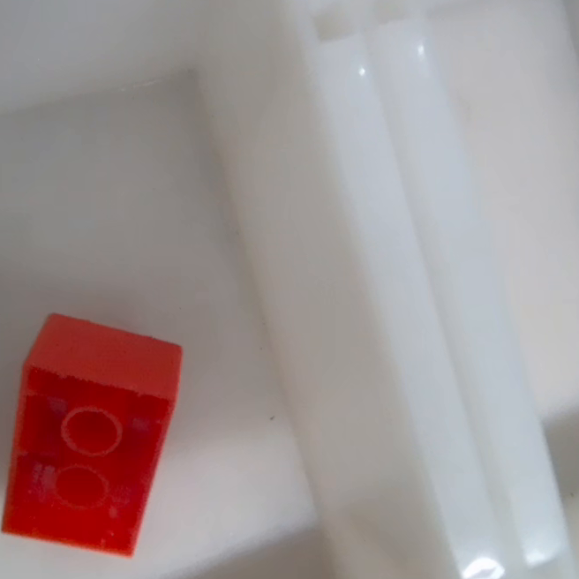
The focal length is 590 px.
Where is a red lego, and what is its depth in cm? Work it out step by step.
Pixel: (96, 401)
Opposite edges: (17, 421), (161, 448)
Apparent span = √((161 − 17)² + (448 − 421)²) = 147 px
Actual span ≈ 3.2 cm
Depth = focal length × actual span / apparent span = 590 × 3.2 / 147 = 12.8 cm
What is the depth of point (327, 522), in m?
0.163
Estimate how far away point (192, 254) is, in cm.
16.1
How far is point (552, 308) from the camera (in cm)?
18.3
